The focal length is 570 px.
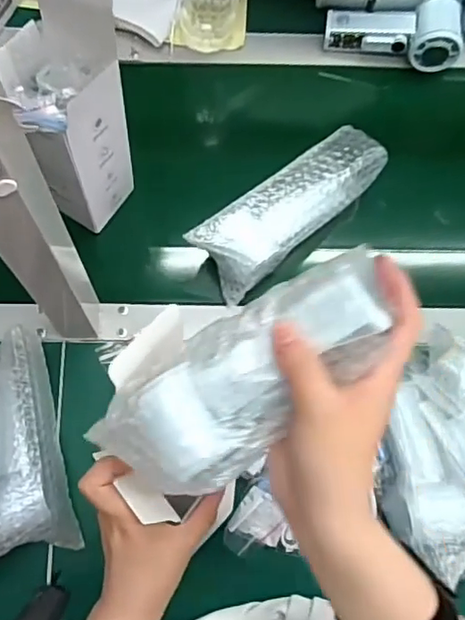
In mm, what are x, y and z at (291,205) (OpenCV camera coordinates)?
(57, -102, 582)

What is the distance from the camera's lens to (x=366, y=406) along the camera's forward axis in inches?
11.22

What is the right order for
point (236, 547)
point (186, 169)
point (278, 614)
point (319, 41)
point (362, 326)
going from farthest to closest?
1. point (186, 169)
2. point (319, 41)
3. point (236, 547)
4. point (278, 614)
5. point (362, 326)

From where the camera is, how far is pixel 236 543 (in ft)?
1.728

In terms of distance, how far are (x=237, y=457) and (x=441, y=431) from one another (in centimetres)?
29.3

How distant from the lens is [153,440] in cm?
30.2

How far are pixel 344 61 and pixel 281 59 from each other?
2.97 inches

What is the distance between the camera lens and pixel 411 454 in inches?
20.80

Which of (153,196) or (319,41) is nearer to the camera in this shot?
(319,41)

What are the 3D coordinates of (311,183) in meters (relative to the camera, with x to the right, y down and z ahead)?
(0.077, -0.125, 0.587)

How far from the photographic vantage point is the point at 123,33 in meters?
0.690

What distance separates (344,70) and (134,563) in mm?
629

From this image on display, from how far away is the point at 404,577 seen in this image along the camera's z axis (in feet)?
0.948

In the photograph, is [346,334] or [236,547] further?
[236,547]

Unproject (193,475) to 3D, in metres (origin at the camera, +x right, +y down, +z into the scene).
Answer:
(-0.021, 0.090, 0.299)

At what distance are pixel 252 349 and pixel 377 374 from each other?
64 mm

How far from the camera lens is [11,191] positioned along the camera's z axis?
30.9 centimetres

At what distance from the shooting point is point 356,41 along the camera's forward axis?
0.699m

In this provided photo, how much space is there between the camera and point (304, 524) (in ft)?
0.929

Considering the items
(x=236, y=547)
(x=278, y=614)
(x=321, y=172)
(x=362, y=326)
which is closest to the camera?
(x=362, y=326)

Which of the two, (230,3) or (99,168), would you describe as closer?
(99,168)

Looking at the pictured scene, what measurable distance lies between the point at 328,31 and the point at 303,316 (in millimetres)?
528

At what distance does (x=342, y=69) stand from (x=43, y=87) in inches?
15.39
